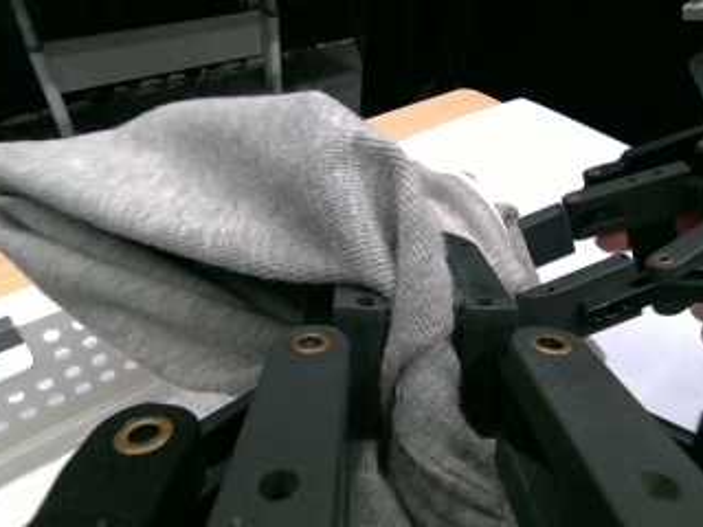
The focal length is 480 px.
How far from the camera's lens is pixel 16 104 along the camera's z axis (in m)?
1.866

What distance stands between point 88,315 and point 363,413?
7.6 cm

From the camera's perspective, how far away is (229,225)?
95 millimetres

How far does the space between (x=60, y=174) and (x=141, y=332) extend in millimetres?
44

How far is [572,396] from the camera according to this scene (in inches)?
2.49

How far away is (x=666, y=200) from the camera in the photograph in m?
0.194

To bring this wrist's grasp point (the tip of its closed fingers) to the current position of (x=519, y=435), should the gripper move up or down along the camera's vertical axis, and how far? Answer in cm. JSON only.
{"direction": "down", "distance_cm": 2.0}

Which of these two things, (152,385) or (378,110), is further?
(378,110)

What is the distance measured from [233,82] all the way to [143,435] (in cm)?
247.6

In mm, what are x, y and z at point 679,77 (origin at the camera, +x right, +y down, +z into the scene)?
(695, -393, 975)

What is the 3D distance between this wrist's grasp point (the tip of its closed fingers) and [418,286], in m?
0.028

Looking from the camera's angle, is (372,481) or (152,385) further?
(152,385)

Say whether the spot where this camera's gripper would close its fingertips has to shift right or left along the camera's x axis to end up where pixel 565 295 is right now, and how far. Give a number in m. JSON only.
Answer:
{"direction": "right", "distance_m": 0.059}

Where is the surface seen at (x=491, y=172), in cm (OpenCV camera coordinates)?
(15.9, -10.4, 53.7)

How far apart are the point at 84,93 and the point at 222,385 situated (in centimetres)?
240.5

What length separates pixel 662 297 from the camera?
154 mm

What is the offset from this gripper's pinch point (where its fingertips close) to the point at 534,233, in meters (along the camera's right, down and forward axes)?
(0.065, -0.020, 0.089)

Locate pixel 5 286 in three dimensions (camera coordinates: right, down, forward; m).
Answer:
(-0.281, 0.019, 0.396)

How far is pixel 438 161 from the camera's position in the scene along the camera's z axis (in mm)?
547

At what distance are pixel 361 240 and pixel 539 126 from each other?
626 millimetres

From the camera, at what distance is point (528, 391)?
6.9 cm

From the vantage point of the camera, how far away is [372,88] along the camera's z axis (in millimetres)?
1688

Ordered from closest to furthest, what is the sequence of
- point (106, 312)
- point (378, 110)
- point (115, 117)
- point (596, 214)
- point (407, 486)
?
point (407, 486), point (106, 312), point (596, 214), point (378, 110), point (115, 117)

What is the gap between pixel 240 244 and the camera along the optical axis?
93mm

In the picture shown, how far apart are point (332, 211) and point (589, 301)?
11.4cm

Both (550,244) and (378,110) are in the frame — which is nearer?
(550,244)

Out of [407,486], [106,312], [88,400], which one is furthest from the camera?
[88,400]
